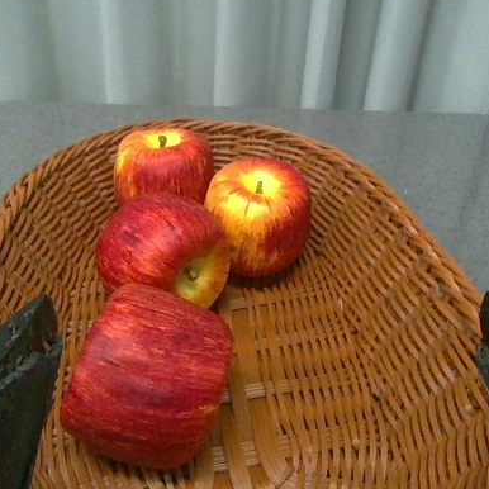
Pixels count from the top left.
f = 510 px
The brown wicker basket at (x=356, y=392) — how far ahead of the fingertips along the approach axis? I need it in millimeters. The brown wicker basket at (x=356, y=392) is 90 mm ahead.
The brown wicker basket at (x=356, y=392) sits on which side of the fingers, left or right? Right, as far as I can tell.
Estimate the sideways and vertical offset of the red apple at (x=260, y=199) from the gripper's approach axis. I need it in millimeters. The sideways and vertical offset from the gripper's axis to the red apple at (x=260, y=199) is 18 mm to the right and 79 mm down.
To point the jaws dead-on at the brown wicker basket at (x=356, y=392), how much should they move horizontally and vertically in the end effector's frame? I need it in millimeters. The in-plane displacement from the gripper axis to the brown wicker basket at (x=356, y=392) amounts to 62 mm to the right and 141 mm down.
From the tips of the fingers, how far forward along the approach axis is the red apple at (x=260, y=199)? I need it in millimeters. Approx. 174 mm.
